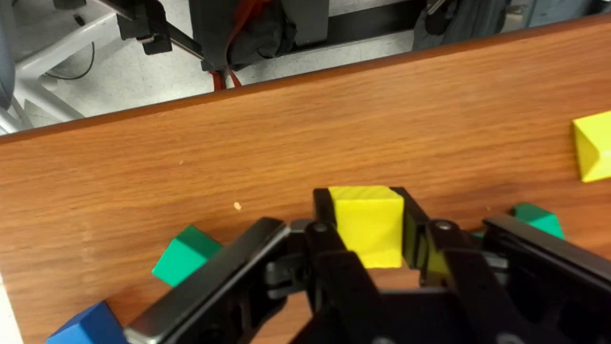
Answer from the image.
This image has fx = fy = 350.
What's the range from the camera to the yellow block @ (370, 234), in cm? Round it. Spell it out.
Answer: fifteen centimetres
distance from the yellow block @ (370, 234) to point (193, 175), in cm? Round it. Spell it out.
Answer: fourteen centimetres
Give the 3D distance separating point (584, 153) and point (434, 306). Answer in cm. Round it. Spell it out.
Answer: twenty centimetres
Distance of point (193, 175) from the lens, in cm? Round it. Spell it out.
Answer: twenty-four centimetres
